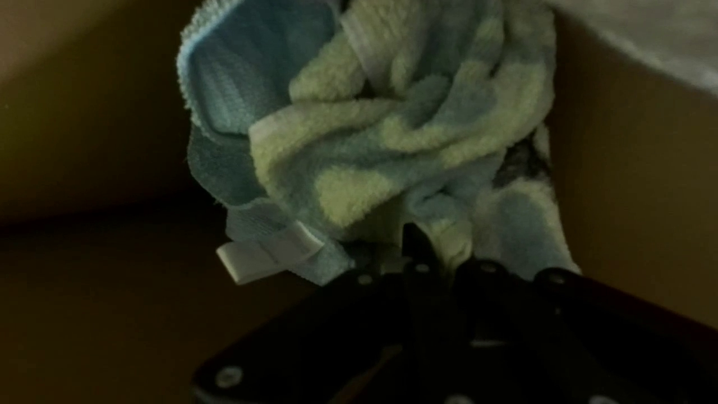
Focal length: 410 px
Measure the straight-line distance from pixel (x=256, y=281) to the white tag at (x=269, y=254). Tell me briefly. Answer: The distance is about 5.3 centimetres.
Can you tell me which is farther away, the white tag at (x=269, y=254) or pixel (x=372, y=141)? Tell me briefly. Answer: That's the white tag at (x=269, y=254).
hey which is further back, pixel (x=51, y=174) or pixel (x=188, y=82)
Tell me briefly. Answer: Pixel (x=51, y=174) is deeper.
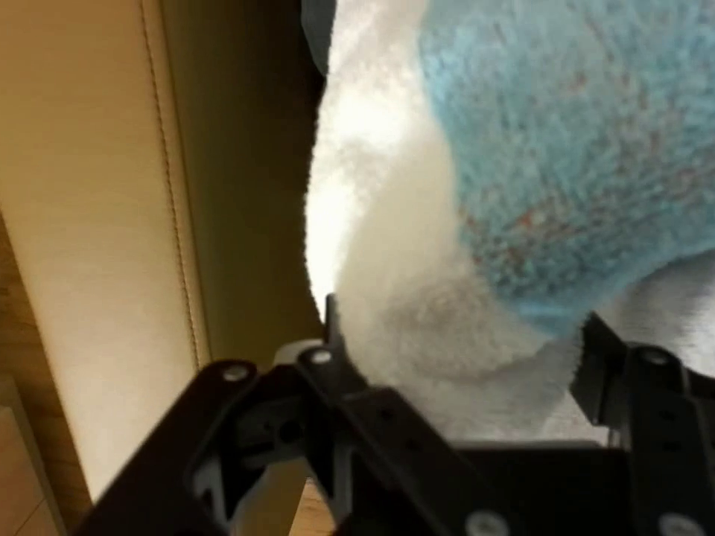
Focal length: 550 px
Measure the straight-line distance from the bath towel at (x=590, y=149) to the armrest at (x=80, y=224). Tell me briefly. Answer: The distance is about 23.6 centimetres.
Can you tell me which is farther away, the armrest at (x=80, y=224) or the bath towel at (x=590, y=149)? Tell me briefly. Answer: That's the armrest.
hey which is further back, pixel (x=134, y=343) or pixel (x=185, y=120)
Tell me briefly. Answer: Pixel (x=134, y=343) is deeper.
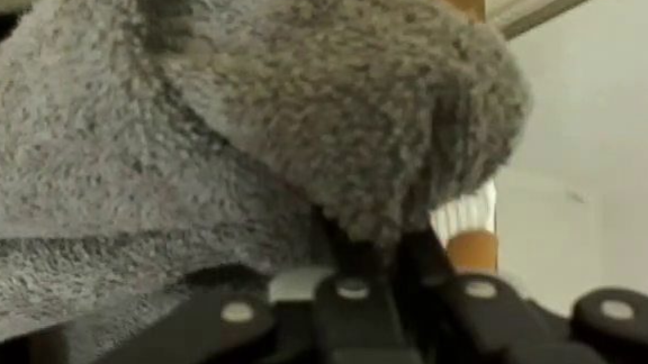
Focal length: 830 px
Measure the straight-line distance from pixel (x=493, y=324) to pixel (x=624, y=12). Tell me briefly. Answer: The distance is about 101.8 centimetres.
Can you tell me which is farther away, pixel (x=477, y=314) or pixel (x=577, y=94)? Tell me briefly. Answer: That's pixel (x=577, y=94).
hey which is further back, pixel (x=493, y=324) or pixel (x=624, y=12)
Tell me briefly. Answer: Pixel (x=624, y=12) is deeper.
